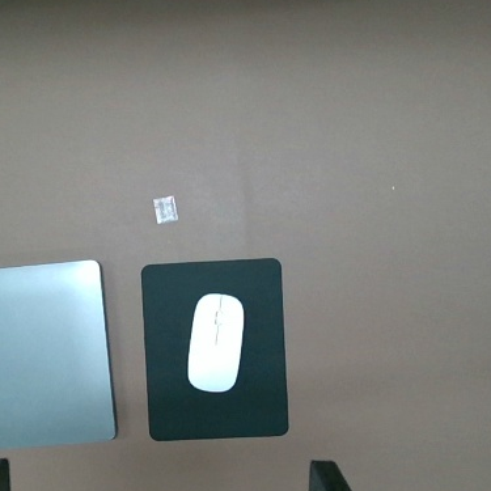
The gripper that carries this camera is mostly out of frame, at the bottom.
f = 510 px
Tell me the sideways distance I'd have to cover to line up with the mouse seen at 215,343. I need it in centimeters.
3.5 centimeters right

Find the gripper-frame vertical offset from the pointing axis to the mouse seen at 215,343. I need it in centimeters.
4.5 centimeters down

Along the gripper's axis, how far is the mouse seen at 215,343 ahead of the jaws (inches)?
Approximately 16.1 inches

